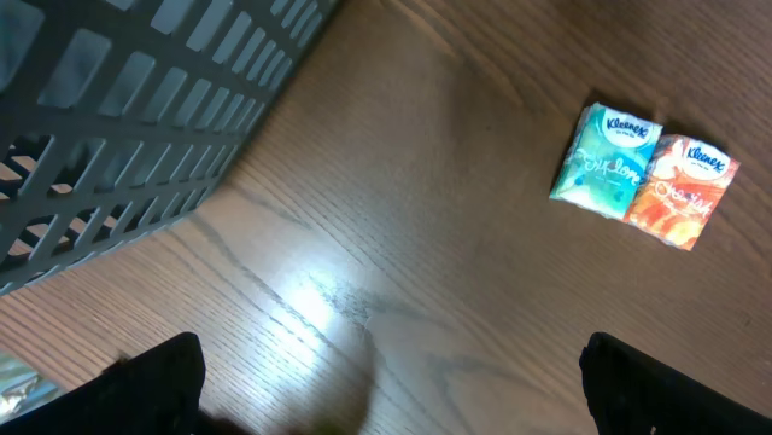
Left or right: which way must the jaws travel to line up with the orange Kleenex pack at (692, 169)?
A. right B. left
A
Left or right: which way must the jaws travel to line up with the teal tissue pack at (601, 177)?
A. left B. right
B
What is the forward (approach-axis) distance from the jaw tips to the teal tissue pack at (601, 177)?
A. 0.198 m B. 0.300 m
A
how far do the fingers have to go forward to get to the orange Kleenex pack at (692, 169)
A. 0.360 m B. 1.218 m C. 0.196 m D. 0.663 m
C
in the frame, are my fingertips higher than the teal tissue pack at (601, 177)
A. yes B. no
B
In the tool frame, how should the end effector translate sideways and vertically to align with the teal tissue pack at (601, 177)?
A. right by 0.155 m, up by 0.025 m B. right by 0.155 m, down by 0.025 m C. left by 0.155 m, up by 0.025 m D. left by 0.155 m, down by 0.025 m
B
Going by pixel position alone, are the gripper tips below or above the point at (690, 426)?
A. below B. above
B
